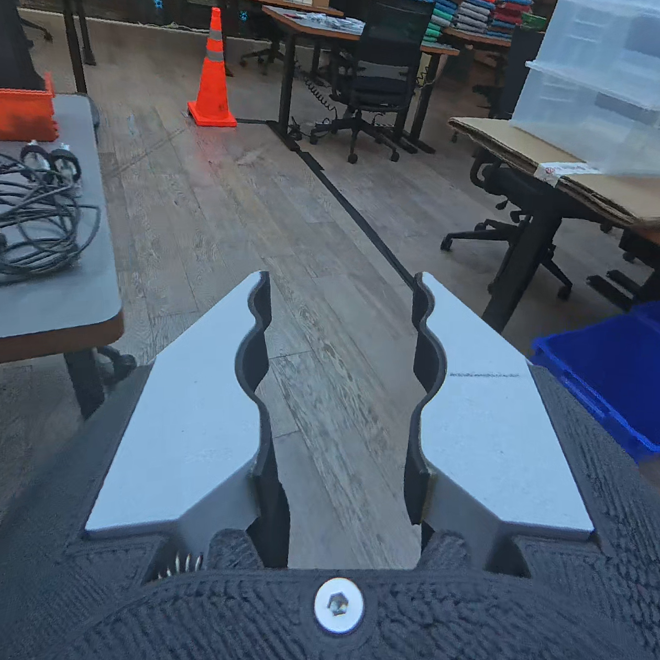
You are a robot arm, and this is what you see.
> is the point at x=438, y=307 behind the point at x=452, y=194 depth-wise
Write 1 for yes and 0 for no.
0
> Seen from the camera, which is farther off, the point at x=420, y=507 or the point at x=527, y=274?
The point at x=527, y=274
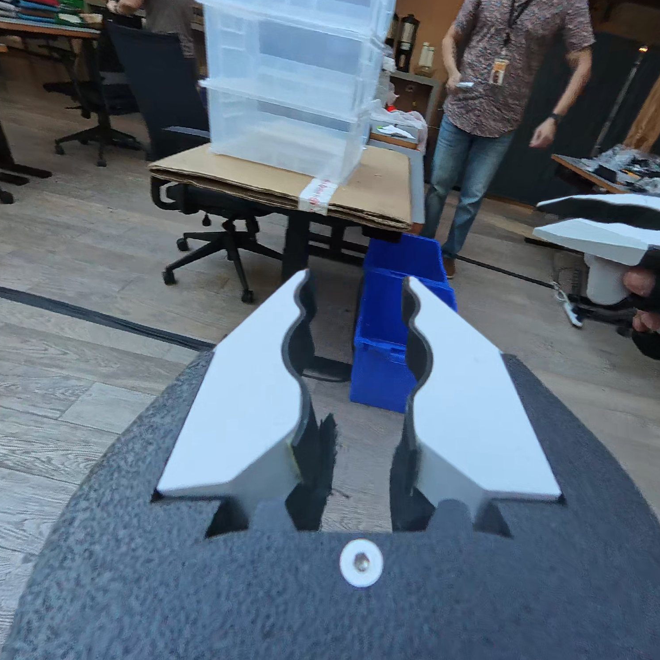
> is the point at x=462, y=27 behind the point at x=262, y=47 depth-wise
Write 1 for yes and 0 for no.
1
> Seen from the camera, which is farther off, the point at x=258, y=151 or the point at x=38, y=155?
The point at x=38, y=155
